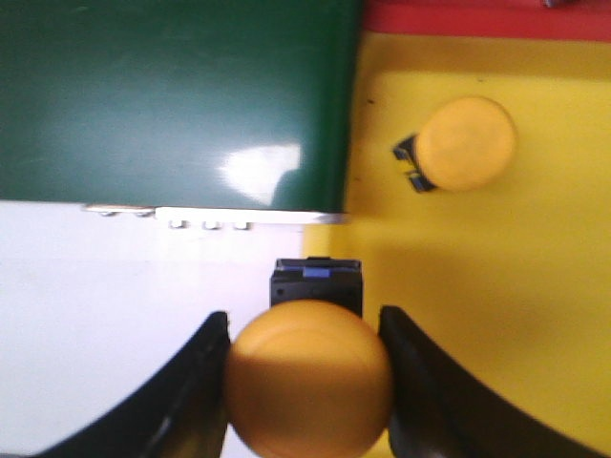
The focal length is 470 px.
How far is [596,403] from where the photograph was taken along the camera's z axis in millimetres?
261

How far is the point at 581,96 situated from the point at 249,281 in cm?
20.6

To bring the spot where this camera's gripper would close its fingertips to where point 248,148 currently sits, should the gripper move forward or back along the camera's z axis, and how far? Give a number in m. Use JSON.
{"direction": "forward", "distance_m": 0.080}

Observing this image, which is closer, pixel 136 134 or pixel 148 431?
pixel 148 431

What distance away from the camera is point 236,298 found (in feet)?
0.89

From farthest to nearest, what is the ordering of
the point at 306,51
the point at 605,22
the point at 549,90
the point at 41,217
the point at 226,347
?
the point at 41,217, the point at 549,90, the point at 605,22, the point at 306,51, the point at 226,347

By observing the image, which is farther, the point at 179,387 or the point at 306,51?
the point at 306,51

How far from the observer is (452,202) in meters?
0.26

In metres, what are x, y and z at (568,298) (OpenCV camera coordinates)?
(0.145, 0.044, 0.259)

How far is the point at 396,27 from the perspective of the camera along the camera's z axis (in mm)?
225

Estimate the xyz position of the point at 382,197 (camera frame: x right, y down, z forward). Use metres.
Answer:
(0.044, -0.012, 0.261)

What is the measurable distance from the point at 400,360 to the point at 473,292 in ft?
0.60

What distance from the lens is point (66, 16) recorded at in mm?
197

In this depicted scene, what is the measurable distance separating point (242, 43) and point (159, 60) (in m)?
0.04

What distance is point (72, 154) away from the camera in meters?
0.20

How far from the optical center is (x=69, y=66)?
0.652 feet

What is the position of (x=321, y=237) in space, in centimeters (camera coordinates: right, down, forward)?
(0.9, 1.0, 23.6)

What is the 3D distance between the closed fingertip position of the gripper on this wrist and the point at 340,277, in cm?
1.9

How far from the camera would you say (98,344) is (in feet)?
0.91

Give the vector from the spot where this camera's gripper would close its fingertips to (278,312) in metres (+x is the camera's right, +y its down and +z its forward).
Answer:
(-0.008, -0.011, -0.013)

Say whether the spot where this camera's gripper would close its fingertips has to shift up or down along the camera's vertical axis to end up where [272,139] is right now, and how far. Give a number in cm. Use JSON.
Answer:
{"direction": "up", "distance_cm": 6.5}

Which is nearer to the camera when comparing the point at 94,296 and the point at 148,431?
the point at 148,431

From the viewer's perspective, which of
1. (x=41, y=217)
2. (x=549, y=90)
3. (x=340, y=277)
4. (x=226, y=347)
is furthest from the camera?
(x=41, y=217)

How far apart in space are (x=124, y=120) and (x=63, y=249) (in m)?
0.12

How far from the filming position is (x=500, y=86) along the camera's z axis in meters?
0.25

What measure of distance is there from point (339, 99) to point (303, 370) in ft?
0.42
